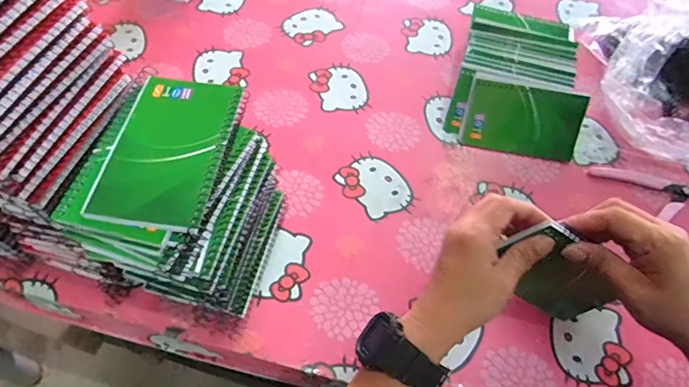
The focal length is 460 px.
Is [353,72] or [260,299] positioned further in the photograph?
[353,72]

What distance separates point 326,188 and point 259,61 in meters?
0.221

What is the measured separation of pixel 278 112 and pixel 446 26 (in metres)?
0.293

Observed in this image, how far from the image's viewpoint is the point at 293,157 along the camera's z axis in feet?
1.812

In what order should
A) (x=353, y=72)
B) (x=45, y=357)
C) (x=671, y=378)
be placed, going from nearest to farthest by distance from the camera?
(x=671, y=378) < (x=353, y=72) < (x=45, y=357)

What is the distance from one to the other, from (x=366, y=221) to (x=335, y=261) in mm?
59

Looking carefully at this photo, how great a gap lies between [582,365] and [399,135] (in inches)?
12.36

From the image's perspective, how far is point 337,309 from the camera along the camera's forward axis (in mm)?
457

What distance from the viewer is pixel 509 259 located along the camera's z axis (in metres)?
0.338

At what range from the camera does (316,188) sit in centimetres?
52.9

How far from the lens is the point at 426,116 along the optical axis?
589 millimetres

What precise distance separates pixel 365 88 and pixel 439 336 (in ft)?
1.219

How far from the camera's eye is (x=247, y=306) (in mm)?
449

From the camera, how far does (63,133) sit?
0.341 m

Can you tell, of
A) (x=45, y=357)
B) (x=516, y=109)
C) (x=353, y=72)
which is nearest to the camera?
(x=516, y=109)

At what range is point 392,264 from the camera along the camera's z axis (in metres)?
0.485

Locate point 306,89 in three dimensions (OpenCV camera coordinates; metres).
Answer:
(-0.051, -0.137, 0.606)

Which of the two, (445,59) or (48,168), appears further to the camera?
(445,59)

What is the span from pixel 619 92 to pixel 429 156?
24.7cm

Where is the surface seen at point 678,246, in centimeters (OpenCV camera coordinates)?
(22.2, 3.5, 30.6)

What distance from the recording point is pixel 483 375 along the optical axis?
1.398 feet

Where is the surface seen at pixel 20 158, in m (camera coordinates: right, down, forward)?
(-0.222, -0.024, 0.314)

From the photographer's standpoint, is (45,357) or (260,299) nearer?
(260,299)
